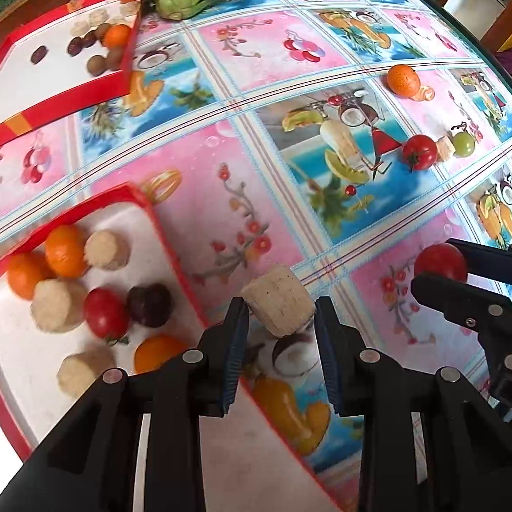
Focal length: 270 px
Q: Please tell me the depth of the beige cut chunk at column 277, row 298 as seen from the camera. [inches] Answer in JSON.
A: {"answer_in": 4.3}
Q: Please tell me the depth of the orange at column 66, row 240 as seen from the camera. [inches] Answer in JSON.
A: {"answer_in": 5.1}
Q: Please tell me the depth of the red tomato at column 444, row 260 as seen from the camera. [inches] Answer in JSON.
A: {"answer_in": 4.8}
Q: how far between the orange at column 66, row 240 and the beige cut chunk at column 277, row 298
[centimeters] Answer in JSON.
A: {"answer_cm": 13.3}
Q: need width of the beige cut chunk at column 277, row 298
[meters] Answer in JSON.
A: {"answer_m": 0.023}
